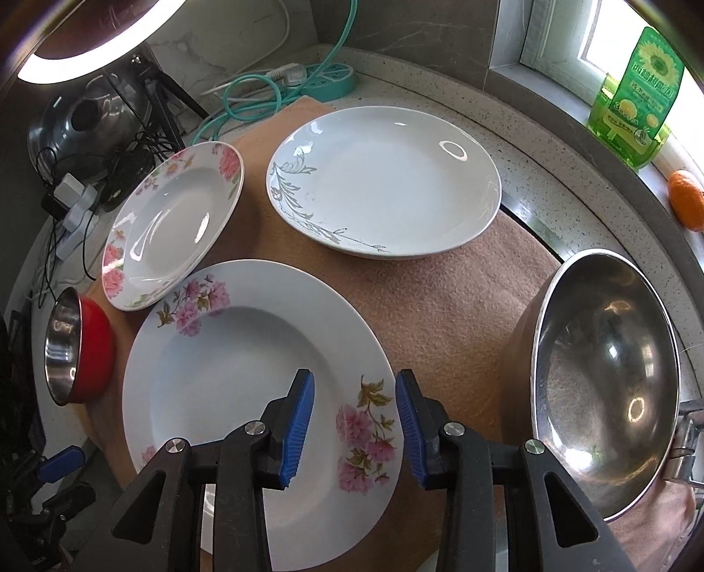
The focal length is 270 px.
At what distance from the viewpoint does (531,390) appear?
7.8 cm

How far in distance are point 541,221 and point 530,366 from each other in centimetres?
22.2

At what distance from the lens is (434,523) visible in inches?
4.46

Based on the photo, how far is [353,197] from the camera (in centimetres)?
21.0

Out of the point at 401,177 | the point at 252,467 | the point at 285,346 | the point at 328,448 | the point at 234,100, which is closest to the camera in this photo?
the point at 252,467

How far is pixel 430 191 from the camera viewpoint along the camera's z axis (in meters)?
0.209

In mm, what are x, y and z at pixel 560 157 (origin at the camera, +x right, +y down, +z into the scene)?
(247, -160, 230)

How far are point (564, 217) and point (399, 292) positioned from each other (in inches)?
9.06

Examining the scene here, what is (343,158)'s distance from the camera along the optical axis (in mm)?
231

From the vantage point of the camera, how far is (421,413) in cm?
8.4

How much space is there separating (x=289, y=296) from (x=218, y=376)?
76mm

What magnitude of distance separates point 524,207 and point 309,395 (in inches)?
10.56

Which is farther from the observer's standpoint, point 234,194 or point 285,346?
point 234,194

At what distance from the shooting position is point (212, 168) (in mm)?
221

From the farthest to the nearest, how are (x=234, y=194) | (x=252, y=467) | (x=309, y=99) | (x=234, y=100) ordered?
(x=234, y=100), (x=309, y=99), (x=234, y=194), (x=252, y=467)

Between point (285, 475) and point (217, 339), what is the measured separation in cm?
12.8

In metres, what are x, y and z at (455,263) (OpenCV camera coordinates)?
(0.072, -0.016, 0.181)

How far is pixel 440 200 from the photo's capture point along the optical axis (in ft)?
0.670

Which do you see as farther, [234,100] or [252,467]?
[234,100]

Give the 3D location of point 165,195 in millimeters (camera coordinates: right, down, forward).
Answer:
(-200, -102, 233)

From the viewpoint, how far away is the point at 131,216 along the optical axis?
0.218 metres

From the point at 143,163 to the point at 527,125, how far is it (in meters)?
0.573
